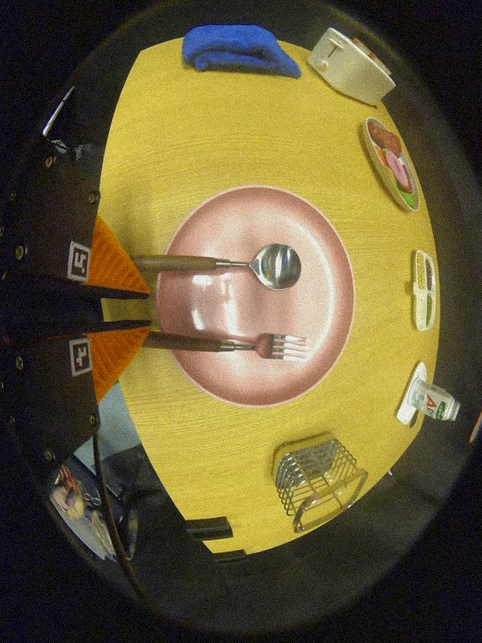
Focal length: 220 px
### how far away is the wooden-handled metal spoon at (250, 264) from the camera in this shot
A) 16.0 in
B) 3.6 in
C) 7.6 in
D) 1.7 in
C)

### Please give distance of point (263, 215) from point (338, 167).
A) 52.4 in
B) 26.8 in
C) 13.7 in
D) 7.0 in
D)

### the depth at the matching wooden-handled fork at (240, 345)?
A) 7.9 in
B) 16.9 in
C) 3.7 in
A)

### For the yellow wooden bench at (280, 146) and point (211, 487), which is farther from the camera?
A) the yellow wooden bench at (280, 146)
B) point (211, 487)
B)

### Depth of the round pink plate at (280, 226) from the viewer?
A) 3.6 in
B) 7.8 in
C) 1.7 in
B)

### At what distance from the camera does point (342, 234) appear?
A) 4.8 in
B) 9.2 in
B)

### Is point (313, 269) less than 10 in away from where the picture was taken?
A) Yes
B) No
A)

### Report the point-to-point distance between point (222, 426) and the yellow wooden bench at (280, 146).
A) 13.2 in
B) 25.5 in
A)

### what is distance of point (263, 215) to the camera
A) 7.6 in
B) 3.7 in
A)

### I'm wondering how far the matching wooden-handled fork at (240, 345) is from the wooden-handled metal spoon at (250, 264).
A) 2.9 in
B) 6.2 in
A)

